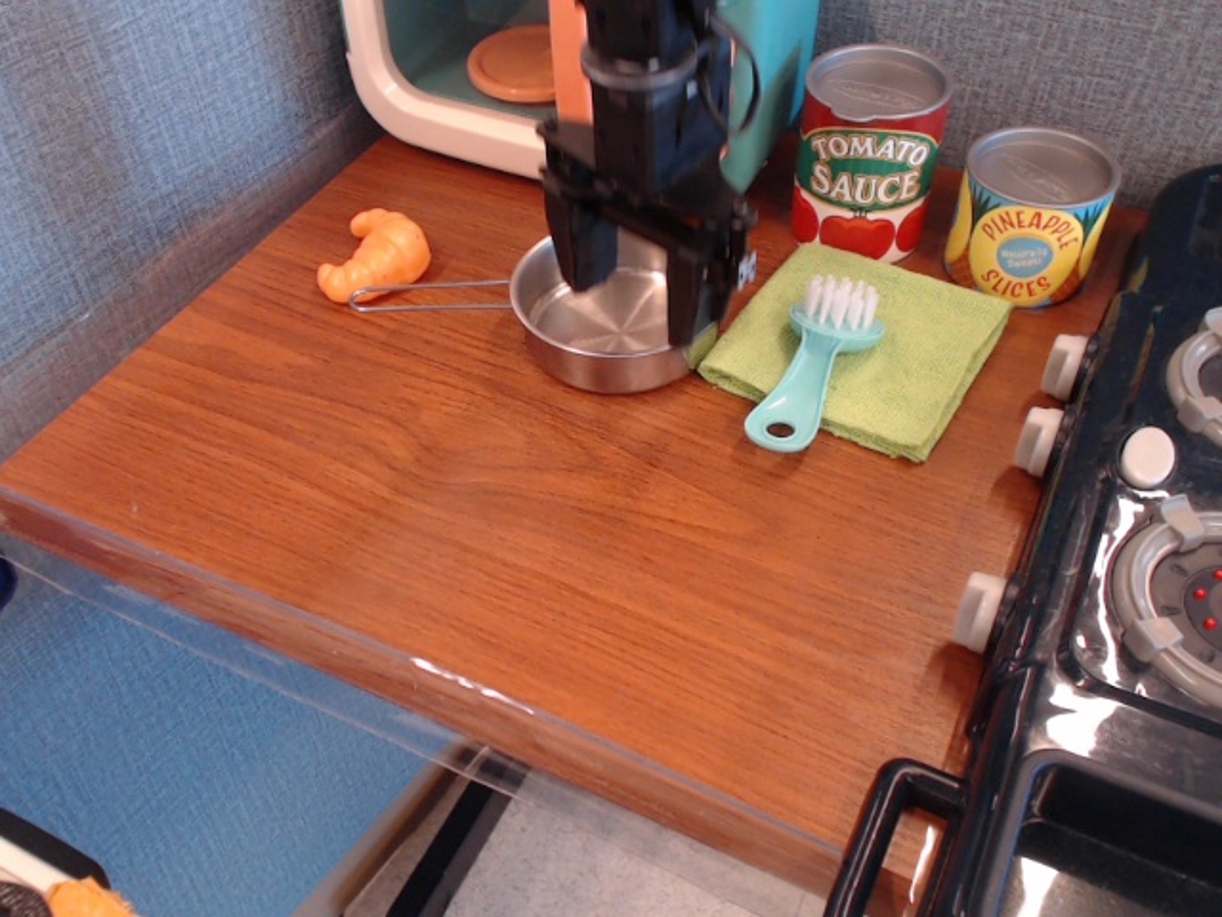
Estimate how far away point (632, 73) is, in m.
0.385
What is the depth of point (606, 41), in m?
0.384
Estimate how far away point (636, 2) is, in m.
0.370
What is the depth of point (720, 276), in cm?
42.5
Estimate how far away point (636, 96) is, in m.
0.391
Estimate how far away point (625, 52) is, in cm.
38.4
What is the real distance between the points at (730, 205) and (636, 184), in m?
0.035
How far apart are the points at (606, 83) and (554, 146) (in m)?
0.062
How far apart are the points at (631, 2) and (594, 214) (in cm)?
10.0
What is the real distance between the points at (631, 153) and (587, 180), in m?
0.048
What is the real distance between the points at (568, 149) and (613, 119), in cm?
3.6
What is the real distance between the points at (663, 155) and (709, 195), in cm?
2.1
